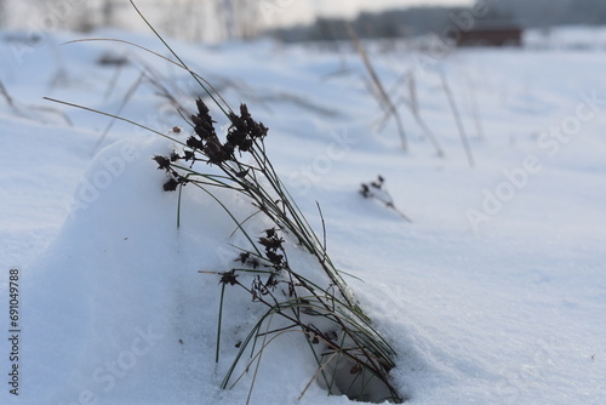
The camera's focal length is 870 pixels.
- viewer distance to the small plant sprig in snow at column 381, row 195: 129.2 cm
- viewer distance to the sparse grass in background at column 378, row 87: 170.5 cm
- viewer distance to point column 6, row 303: 93.5 cm
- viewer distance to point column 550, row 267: 112.8 cm
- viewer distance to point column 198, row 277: 94.3 cm
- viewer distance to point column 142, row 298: 92.5 cm
